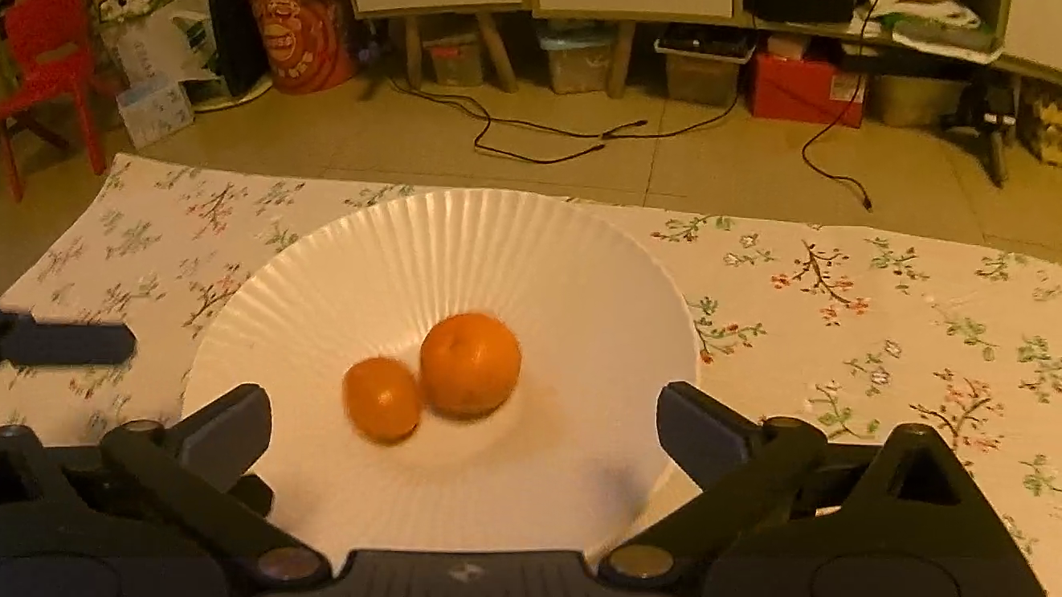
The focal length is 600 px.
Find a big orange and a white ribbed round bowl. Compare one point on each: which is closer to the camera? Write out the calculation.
Big orange: pixel (470, 357), depth: about 23.1 cm
White ribbed round bowl: pixel (564, 466), depth: about 20.3 cm
Depths: 20.3 < 23.1
Closer to the camera: white ribbed round bowl
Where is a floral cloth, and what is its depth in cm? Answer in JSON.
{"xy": [859, 332], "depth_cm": 23.5}
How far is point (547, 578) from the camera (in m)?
0.052
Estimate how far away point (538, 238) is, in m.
0.283
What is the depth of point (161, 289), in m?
0.352
